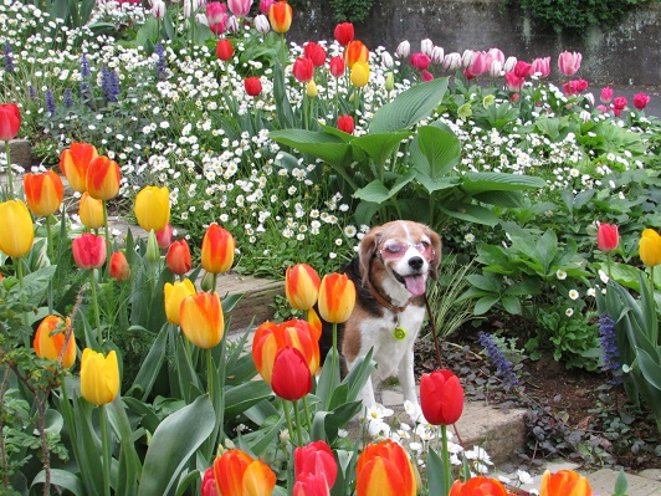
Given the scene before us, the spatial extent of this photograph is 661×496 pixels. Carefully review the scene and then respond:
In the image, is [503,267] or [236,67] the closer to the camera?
[503,267]

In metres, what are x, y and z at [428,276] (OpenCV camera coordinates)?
(0.40, 0.12, 3.99)

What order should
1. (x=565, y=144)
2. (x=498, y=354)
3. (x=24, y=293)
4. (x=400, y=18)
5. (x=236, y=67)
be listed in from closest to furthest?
1. (x=24, y=293)
2. (x=498, y=354)
3. (x=565, y=144)
4. (x=236, y=67)
5. (x=400, y=18)

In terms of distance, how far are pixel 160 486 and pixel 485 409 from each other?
2.10 meters

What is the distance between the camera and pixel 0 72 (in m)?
6.80

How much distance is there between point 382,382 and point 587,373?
999 mm

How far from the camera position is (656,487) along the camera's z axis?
11.8 ft

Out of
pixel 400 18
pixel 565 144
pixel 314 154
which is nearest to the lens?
pixel 314 154

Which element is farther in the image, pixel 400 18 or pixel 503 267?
pixel 400 18

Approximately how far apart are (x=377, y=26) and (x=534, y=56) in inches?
95.4

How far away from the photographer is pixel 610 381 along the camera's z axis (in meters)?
4.28

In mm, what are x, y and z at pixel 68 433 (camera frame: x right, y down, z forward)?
(-674, 477, 2524)

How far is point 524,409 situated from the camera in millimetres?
4173

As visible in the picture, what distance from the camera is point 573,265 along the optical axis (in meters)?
4.79

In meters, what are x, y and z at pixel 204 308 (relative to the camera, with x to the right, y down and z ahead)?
(-0.27, 0.13, 2.06)

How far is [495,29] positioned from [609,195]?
9.24 metres

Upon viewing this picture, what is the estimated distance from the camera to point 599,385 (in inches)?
176

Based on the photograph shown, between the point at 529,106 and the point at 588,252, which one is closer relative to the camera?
the point at 588,252

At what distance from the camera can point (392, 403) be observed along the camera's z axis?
4.33m

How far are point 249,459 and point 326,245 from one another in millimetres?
3731

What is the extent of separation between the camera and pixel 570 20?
1399 centimetres

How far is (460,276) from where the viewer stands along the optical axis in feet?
16.6

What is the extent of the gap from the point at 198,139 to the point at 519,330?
8.19 ft
